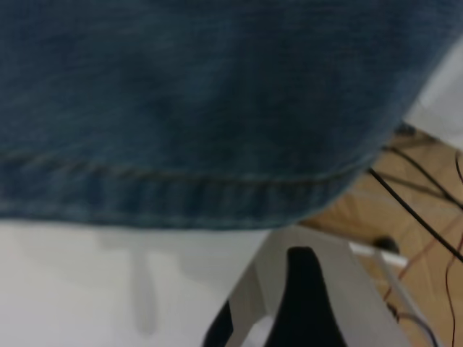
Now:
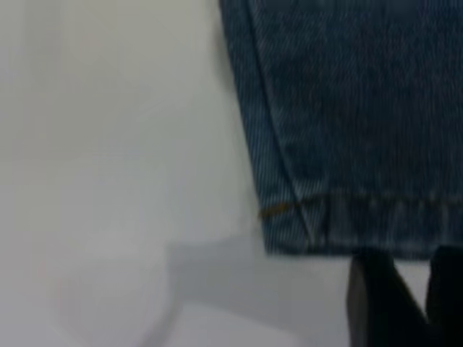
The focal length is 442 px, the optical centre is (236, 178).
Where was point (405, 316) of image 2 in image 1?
on the gripper
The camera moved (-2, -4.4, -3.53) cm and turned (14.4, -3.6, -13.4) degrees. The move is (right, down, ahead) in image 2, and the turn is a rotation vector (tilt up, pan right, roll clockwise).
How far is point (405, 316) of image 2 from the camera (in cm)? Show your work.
Match in image 1: it moves with the camera, so can't triangulate
Estimated depth: about 9.3 cm
